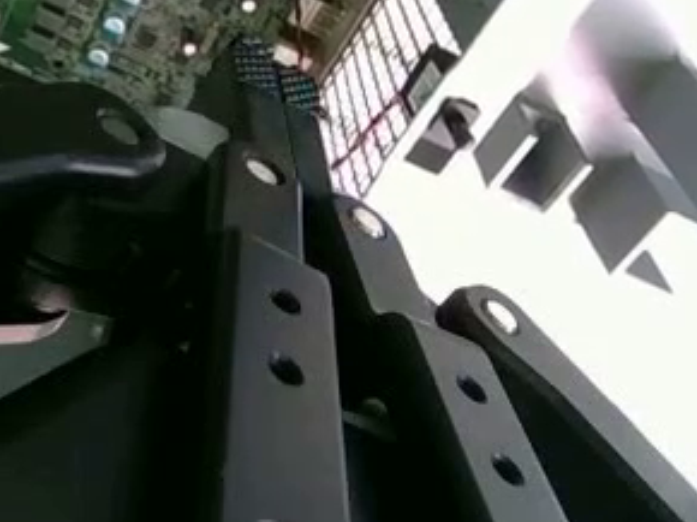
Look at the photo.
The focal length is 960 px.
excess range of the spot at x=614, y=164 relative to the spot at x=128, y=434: 353 millimetres.
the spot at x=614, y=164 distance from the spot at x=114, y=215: 357 millimetres.
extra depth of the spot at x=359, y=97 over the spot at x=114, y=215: 185 millimetres.
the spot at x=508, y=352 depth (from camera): 116 millimetres.
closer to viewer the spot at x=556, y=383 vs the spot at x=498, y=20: The spot at x=556, y=383.
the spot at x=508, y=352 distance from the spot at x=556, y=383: 6 millimetres.
